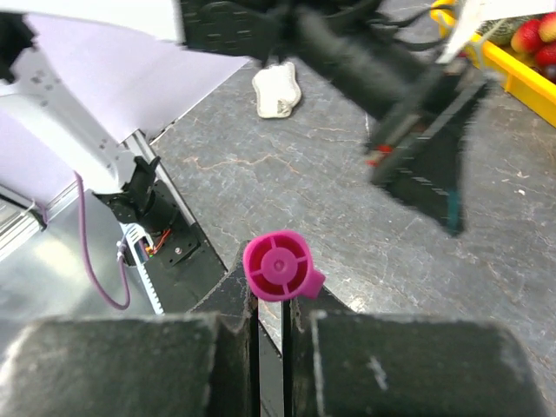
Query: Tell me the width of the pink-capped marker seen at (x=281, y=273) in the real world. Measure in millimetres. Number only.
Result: 18
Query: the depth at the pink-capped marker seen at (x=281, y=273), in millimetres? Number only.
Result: 89
